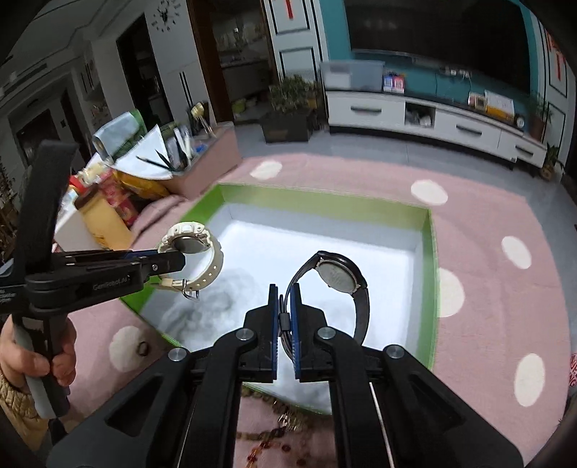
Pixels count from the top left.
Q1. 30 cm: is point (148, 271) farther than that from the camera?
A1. No

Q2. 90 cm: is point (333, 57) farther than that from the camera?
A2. Yes

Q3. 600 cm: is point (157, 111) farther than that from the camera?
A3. No

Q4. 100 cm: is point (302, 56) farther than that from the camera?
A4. Yes

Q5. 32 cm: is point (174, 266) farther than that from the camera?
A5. No

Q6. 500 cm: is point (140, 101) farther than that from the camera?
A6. No

